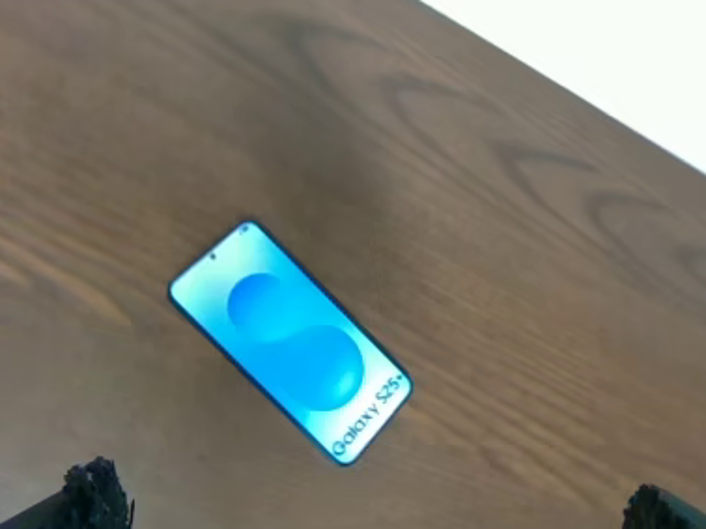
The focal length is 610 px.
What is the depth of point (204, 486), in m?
0.350
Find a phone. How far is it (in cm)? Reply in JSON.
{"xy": [251, 300], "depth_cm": 38.1}
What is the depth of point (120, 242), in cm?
36.8
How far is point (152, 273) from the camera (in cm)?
37.0
